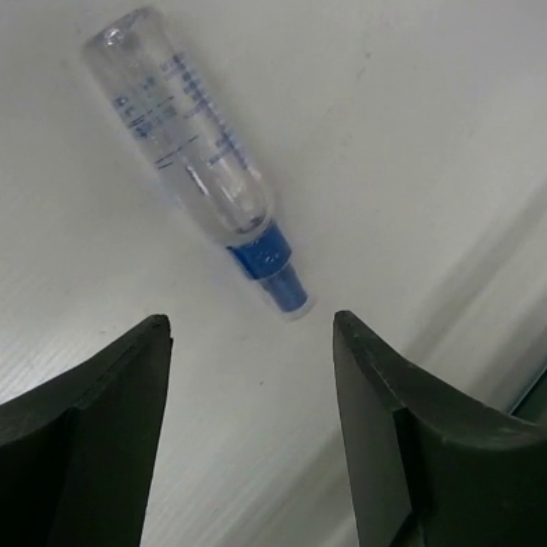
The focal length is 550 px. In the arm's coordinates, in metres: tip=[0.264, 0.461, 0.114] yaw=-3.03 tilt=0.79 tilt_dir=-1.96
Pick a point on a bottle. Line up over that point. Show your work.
Bottle: at (144, 72)
Going straight down, the gripper lands at: (168, 267)
Error right in the picture ≈ -0.011 m
Error up in the picture ≈ 0.074 m
Picture right, in the arm's axes = (cos(yaw), sin(yaw)) = (cos(-3.03), sin(-3.03)) = (-0.994, -0.111)
Picture up, in the arm's axes = (-sin(yaw), cos(yaw)) = (0.111, -0.994)
Move = error right × picture right + error up × picture up = -0.011 × (-0.994, -0.111) + 0.074 × (0.111, -0.994) = (0.019, -0.072) m
Target = tip + move = (0.264, 0.461) + (0.019, -0.072) = (0.283, 0.389) m
Distance to move = √(0.019² + (-0.072)²) = 0.074 m
Lined up to begin with (within 0.02 m)? 0.074 ≥ 0.02, so no
